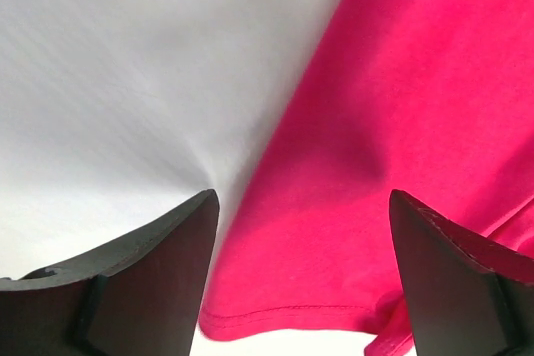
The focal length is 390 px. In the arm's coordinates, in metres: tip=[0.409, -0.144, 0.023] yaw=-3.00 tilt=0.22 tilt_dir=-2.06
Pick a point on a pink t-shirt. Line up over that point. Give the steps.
Pink t-shirt: at (462, 84)
Where the gripper would land: (299, 181)
Error right in the picture ≈ 0.057 m
Error up in the picture ≈ 0.040 m
Picture right, in the arm's axes = (cos(yaw), sin(yaw)) = (cos(-3.00), sin(-3.00)) = (-0.990, -0.141)
Picture up, in the arm's axes = (-sin(yaw), cos(yaw)) = (0.141, -0.990)
Move = error right * picture right + error up * picture up = 0.057 * (-0.990, -0.141) + 0.040 * (0.141, -0.990) = (-0.051, -0.048) m
Target = tip + move = (0.409, -0.144) + (-0.051, -0.048) = (0.358, -0.192) m
Length of the move = sqrt((-0.051)^2 + (-0.048)^2) = 0.070 m
Lined up to begin with (within 0.02 m)? 0.070 >= 0.02, so no
